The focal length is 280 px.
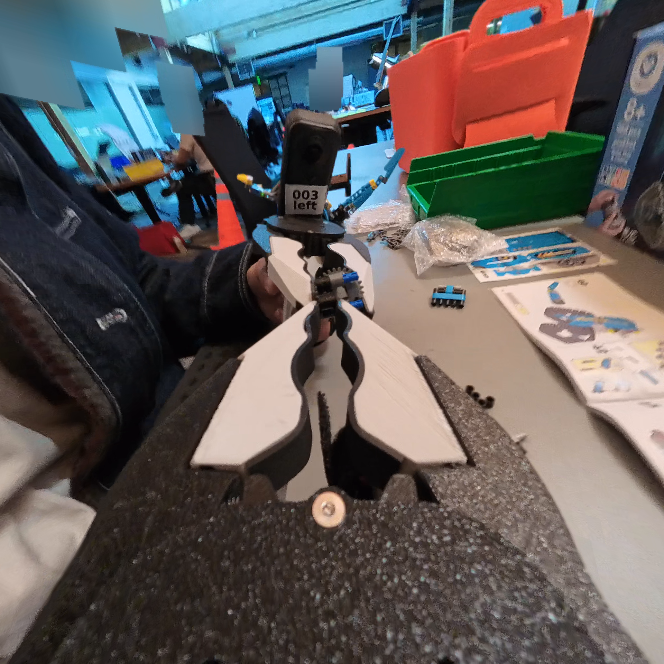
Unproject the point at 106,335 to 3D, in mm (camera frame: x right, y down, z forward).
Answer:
(-196, 3, 243)

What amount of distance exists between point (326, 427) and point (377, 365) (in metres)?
0.18

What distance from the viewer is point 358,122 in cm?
270.7

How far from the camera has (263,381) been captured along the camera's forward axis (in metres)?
0.09

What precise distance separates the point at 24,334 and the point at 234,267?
180 mm

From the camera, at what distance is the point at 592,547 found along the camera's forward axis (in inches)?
6.40

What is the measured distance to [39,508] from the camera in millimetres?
213

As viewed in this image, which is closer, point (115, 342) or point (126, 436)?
point (115, 342)

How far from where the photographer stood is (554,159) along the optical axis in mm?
423

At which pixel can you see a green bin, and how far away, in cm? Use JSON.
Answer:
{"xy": [503, 180], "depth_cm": 44.4}

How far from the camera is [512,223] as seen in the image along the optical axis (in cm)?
49.8

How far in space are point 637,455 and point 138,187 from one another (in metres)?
4.01

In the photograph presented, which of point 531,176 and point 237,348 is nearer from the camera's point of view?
point 237,348

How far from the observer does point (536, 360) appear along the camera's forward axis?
27.0 cm

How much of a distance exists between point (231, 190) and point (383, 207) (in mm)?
752

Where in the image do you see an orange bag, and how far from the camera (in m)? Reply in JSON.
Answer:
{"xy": [485, 82], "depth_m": 0.530}

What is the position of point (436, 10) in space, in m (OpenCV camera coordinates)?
(1.804, -5.544, 4.804)

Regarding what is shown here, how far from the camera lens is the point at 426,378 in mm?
86

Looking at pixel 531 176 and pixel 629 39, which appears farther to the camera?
pixel 629 39

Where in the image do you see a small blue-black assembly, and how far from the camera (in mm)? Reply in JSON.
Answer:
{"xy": [448, 296], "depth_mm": 357}
